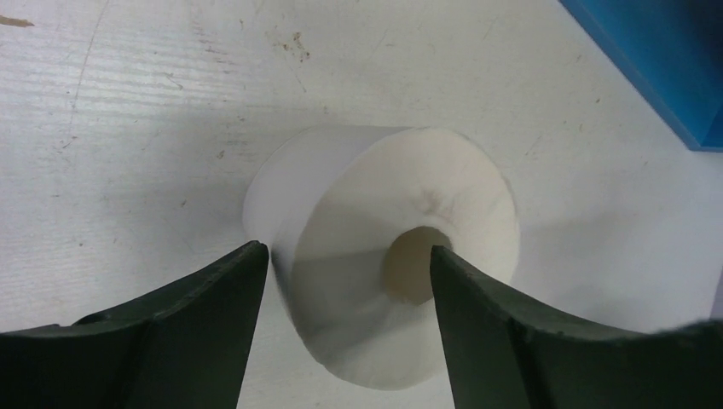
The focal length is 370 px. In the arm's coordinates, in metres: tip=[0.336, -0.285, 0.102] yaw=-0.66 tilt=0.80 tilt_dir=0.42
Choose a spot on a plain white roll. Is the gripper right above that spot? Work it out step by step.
Plain white roll: at (365, 193)
Where the gripper would land: (346, 250)
Gap right in the image ~ 0.002 m
Gap up in the image ~ 0.025 m
Image right, in the arm's axes = (cos(yaw), sin(yaw)) = (cos(-0.66), sin(-0.66)) = (0.790, -0.613)
Image up, in the arm's axes = (-sin(yaw), cos(yaw)) = (0.613, 0.790)
Move = gap right * image right + gap up * image up = 0.002 * (0.790, -0.613) + 0.025 * (0.613, 0.790) = (0.017, 0.019) m
New position = tip + move = (0.336, -0.285) + (0.017, 0.019) = (0.353, -0.266) m
Distance to move = sqrt(0.017**2 + 0.019**2) = 0.025 m
Lined up (within 0.02 m)? 0.025 >= 0.02, so no
